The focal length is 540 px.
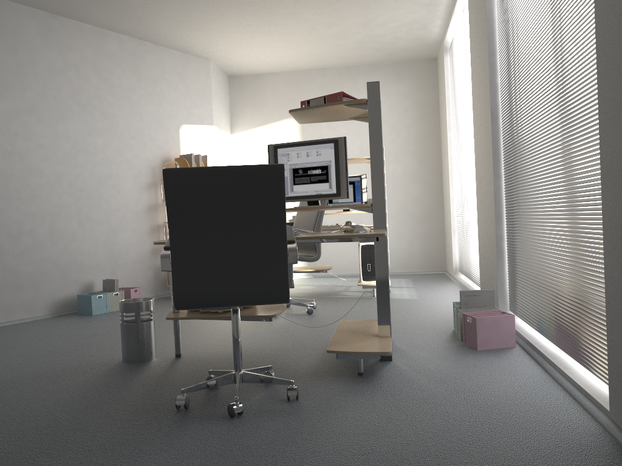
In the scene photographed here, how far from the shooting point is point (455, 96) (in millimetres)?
6200

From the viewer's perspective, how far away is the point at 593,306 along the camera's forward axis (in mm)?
2291

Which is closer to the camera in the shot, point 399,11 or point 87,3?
point 87,3

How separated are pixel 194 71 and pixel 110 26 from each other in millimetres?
1297

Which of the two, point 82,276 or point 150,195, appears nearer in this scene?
point 82,276

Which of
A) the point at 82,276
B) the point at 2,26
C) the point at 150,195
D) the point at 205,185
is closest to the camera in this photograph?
the point at 205,185

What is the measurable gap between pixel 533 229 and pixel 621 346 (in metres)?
1.39

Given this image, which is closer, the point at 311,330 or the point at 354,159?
the point at 311,330

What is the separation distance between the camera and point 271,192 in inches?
86.8

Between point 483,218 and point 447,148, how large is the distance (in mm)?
2561

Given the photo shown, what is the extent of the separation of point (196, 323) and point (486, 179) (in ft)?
8.60

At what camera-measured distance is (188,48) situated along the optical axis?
21.5 feet

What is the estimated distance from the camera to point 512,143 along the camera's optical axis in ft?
11.7

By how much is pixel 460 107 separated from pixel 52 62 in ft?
14.0

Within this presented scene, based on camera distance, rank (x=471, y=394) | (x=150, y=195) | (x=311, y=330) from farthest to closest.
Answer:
(x=150, y=195), (x=311, y=330), (x=471, y=394)

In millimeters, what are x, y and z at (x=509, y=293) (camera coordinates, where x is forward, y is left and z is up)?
(3897, -1435, -437)

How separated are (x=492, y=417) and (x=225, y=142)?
20.2 feet

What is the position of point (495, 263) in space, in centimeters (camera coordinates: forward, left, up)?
(401, -137, -23)

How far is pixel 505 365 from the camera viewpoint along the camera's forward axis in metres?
2.82

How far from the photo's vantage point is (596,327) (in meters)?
2.26

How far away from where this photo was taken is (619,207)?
1813 mm

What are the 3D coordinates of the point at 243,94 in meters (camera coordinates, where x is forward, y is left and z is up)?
(7.87, 0.98, 2.02)

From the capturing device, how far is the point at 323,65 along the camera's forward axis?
755cm
